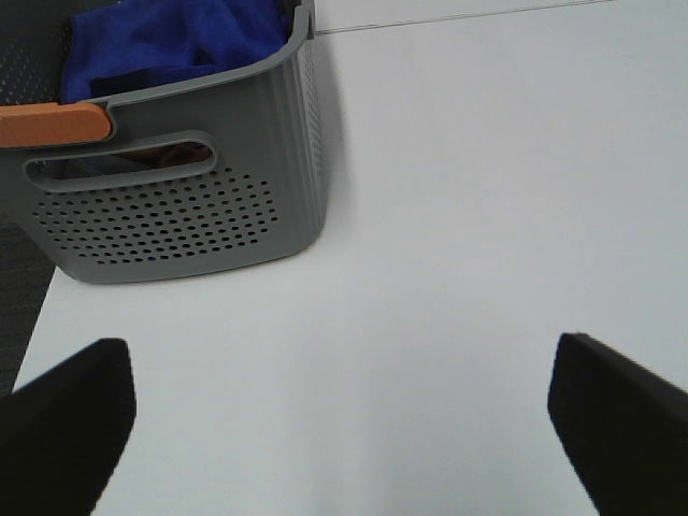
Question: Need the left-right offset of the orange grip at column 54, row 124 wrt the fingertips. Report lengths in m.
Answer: left by 0.158 m

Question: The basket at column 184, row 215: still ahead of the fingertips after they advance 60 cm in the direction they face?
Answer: no

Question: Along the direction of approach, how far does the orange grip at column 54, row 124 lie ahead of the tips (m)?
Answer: approx. 0.203 m

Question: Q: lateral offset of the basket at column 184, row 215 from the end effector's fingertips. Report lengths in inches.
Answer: left by 4.3 in

